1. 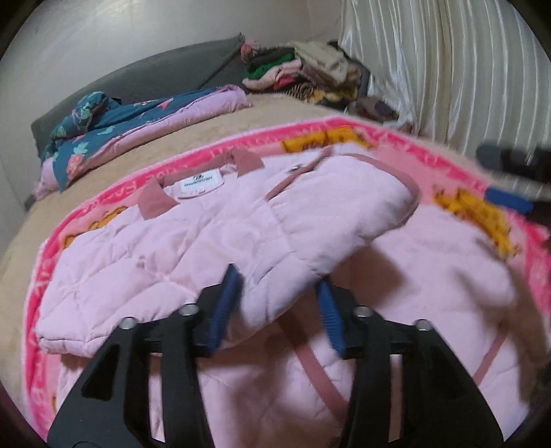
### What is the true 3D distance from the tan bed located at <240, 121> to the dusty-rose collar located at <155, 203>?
68.2 cm.

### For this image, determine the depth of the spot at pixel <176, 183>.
36.0 cm.

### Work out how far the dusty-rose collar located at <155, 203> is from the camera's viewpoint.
30.3 cm.

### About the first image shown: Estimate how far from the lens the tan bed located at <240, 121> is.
85.0 cm.

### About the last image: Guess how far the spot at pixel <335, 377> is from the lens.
11.3 cm.

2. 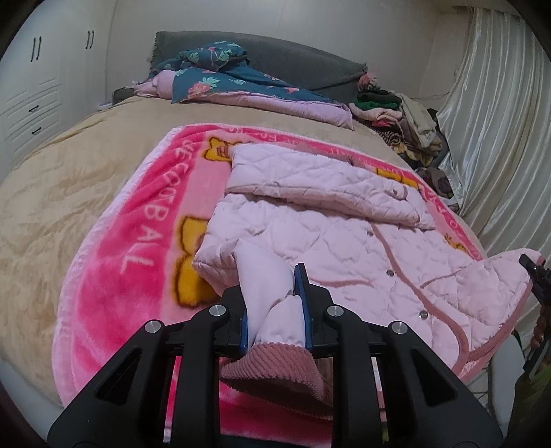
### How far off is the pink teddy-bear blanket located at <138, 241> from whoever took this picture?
27.3 cm.

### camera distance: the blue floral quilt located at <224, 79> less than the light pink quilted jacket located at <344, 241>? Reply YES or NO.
NO.

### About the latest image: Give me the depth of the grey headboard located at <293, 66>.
165.4 cm.

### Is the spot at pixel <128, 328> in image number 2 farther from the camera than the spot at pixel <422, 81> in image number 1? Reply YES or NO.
NO.

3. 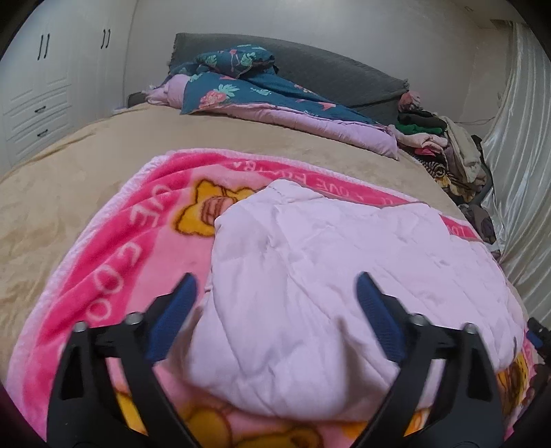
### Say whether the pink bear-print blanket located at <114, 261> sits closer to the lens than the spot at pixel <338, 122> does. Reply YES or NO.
YES.

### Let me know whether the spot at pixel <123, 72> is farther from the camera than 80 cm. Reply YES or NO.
YES.

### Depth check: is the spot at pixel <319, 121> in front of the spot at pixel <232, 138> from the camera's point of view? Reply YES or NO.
NO.

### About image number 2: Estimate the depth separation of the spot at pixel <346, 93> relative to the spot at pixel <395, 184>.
134.1 cm.

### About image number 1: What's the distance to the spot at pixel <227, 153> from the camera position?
41.7 cm.

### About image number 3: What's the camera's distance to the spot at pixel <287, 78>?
148.3 cm.

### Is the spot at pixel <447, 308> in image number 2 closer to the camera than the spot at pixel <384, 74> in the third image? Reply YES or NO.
YES.

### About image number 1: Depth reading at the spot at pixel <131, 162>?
69.3 cm.

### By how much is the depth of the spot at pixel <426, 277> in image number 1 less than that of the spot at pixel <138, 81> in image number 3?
146.5 cm.

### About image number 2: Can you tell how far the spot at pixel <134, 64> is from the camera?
147.9 cm.

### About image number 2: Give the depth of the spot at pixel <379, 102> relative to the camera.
156.7 cm.

